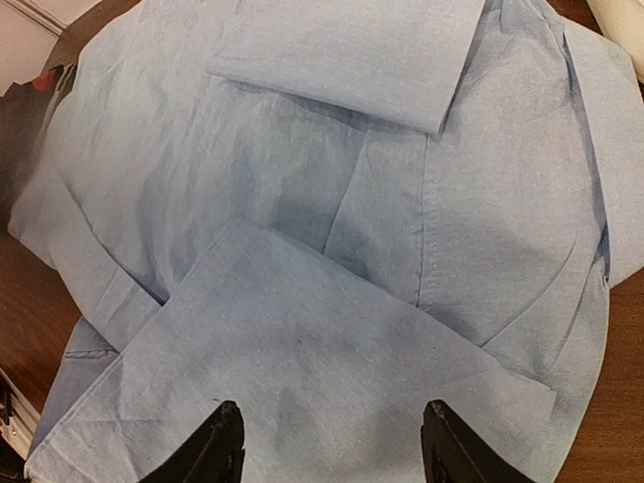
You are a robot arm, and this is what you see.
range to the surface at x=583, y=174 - 14.0 centimetres.
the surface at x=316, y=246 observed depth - 18.5 centimetres.
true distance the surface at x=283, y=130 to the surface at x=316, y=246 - 7.3 centimetres.
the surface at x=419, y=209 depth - 17.0 centimetres.
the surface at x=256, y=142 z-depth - 20.1 centimetres.
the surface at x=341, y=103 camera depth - 17.6 centimetres.
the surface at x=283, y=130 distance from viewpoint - 19.7 centimetres.
